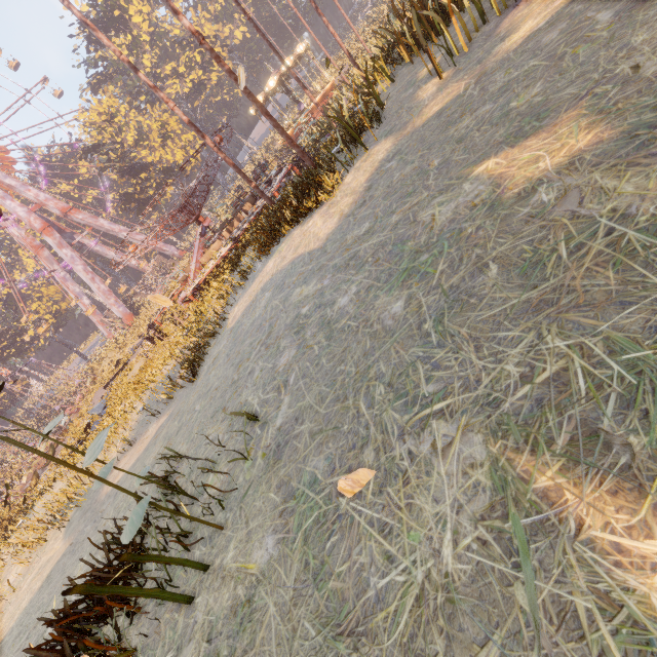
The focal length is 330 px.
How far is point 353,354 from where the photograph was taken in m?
2.74

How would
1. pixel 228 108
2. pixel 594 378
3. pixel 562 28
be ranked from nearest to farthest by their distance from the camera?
pixel 594 378 → pixel 562 28 → pixel 228 108

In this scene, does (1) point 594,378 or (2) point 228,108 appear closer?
(1) point 594,378

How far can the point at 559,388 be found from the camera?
144 cm

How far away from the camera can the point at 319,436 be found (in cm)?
242

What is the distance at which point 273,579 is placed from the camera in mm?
1938

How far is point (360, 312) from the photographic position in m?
3.09

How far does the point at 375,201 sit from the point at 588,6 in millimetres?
3059

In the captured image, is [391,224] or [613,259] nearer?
[613,259]

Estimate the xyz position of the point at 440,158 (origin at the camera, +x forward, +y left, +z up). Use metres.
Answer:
(4.01, -1.37, 2.07)

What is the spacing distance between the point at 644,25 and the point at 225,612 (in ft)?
17.5

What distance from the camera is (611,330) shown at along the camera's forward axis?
144 centimetres

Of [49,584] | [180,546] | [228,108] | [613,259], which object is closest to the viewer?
[613,259]

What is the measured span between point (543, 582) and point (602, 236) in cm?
165

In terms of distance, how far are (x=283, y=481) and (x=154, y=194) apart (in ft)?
167

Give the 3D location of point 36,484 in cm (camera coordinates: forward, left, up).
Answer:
(2139, 1902, -1013)

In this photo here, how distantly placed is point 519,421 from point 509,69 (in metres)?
4.89

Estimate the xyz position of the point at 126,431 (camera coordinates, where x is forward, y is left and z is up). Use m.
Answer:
(8.70, 5.34, -2.73)

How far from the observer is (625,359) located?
1332 mm

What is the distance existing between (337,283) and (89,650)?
3.91 metres

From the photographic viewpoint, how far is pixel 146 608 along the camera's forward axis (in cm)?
271

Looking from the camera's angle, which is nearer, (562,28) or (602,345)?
(602,345)

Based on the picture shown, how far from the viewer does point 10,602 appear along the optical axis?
6.18 m
